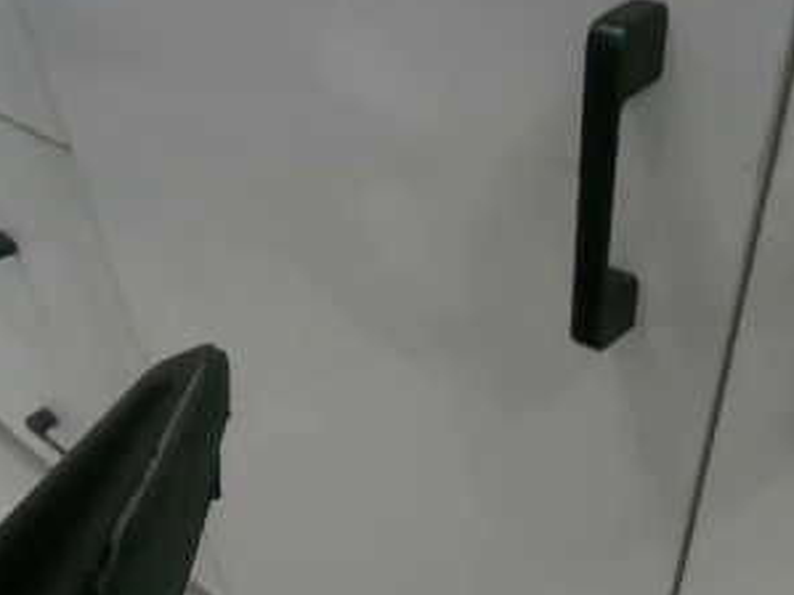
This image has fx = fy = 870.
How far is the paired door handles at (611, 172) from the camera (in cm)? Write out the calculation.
Physical size ≈ 10.4 cm
Endpoints: (592, 349), (630, 0)
Size in pixels = √((630 − 592)² + (349 − 0)²) = 351 px
Distance = focal length × physical size / size in pixels = 870 × 10.4 / 351 = 25.8 cm
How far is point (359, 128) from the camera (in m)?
0.33
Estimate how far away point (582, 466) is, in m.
0.36
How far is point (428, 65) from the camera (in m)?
0.29
